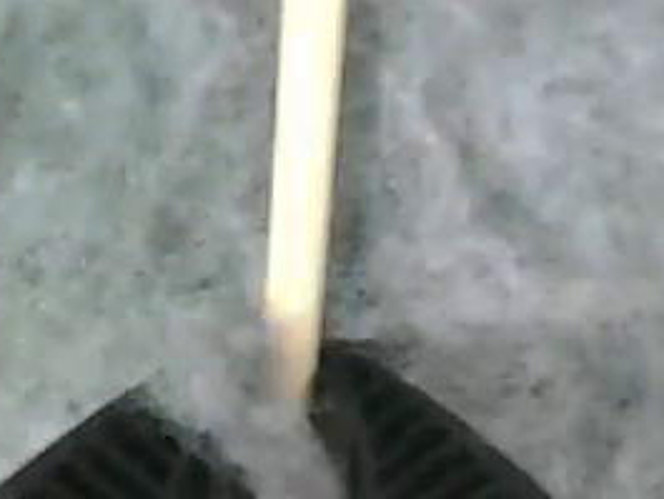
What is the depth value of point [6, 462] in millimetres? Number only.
130
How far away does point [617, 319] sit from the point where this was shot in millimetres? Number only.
128
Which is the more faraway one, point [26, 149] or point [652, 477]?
point [652, 477]
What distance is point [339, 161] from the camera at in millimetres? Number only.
118
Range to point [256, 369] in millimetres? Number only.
118
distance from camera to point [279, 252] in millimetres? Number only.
116
